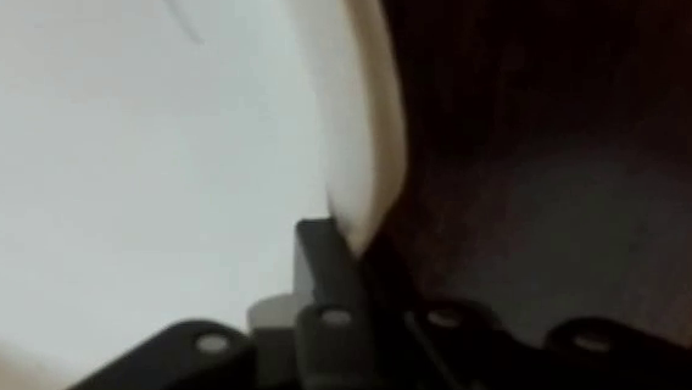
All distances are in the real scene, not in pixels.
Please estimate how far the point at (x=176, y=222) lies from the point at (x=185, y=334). 9 centimetres
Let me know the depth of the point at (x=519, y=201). 18 centimetres
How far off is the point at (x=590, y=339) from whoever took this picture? 13 centimetres
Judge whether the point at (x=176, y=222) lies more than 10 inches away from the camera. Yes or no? No
